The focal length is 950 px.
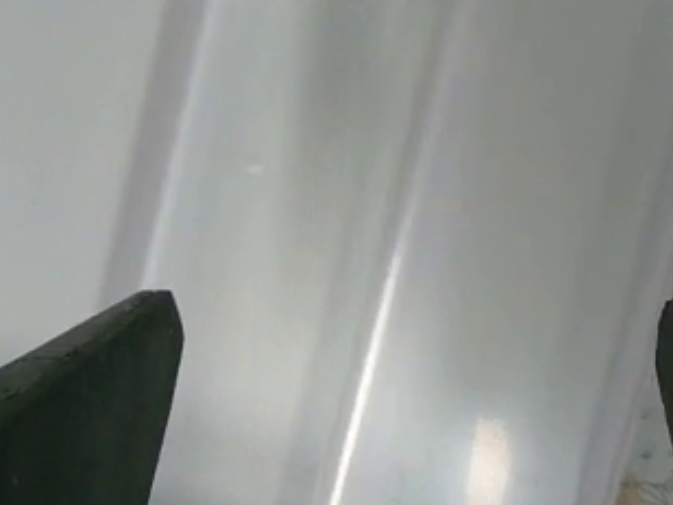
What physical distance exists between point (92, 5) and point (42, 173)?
0.060 meters

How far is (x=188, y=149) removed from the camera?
0.318 m

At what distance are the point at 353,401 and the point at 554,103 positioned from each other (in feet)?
0.385

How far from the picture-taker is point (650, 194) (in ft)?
0.948

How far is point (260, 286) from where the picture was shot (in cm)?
31.9

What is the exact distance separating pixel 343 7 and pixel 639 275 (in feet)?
0.420

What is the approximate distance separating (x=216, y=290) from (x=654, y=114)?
0.506 ft

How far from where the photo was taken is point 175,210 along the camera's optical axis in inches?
12.68

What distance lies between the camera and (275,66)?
0.309 m

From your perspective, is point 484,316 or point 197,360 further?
point 197,360

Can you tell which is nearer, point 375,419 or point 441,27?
point 441,27

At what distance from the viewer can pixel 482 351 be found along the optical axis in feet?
1.005

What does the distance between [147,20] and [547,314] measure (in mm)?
164

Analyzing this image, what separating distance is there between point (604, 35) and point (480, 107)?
45mm

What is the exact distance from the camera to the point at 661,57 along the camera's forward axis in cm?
28.3

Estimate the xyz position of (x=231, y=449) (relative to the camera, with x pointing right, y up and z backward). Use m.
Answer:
(-0.035, -0.066, -0.329)

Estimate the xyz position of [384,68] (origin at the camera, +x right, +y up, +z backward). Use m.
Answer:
(0.016, 0.060, -0.301)

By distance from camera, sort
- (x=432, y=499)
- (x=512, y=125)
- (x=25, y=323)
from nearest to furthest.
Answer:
(x=512, y=125), (x=432, y=499), (x=25, y=323)

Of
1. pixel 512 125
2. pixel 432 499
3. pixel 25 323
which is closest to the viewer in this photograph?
pixel 512 125

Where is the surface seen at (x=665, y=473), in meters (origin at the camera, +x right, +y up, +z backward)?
(0.106, -0.071, -0.299)

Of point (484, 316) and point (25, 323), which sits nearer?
point (484, 316)

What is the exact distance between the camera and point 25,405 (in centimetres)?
9.9

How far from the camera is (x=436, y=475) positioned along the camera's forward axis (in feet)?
1.033
